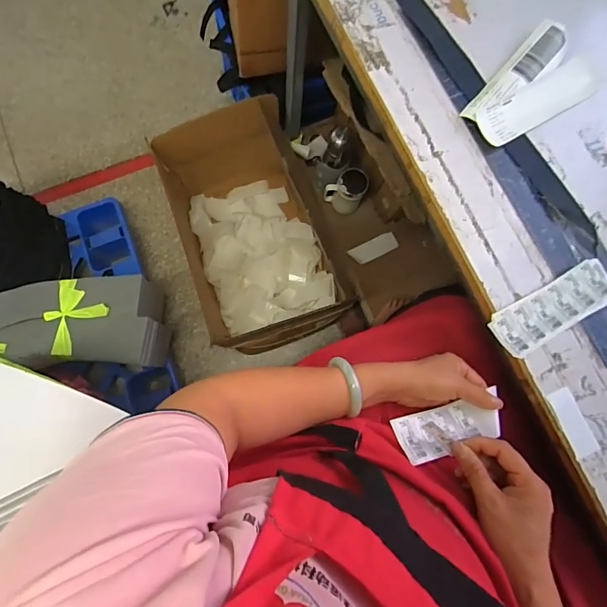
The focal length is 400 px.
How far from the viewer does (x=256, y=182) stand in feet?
4.130

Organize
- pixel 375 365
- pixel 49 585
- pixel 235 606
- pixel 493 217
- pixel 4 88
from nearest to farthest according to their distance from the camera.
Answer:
pixel 49 585
pixel 235 606
pixel 375 365
pixel 493 217
pixel 4 88

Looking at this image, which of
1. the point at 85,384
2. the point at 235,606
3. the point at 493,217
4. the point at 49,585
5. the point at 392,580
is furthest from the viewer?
the point at 85,384

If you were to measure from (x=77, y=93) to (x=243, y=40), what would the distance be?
0.748 metres

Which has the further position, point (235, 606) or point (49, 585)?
point (235, 606)

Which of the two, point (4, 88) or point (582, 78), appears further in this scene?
point (4, 88)

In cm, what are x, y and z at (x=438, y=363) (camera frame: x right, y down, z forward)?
(15.5, 6.8, 49.0)

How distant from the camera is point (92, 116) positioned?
1261mm

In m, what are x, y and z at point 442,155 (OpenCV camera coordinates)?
(0.181, -0.200, 0.540)

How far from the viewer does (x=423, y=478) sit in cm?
41.8

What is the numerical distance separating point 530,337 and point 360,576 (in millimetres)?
367

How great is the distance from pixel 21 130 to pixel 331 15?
1.218m

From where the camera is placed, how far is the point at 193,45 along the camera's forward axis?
53.48 inches

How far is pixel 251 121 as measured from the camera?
915 mm

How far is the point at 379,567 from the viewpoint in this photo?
0.251m

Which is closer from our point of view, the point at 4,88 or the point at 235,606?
the point at 235,606

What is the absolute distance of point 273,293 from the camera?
1193mm

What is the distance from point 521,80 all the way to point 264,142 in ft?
1.969

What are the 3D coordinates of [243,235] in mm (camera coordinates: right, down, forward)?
(-195, -217, 1220)

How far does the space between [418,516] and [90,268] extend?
1.042 m

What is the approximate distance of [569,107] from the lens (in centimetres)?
55.8

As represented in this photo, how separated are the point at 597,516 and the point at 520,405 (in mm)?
132

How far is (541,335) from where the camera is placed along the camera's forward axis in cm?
49.3
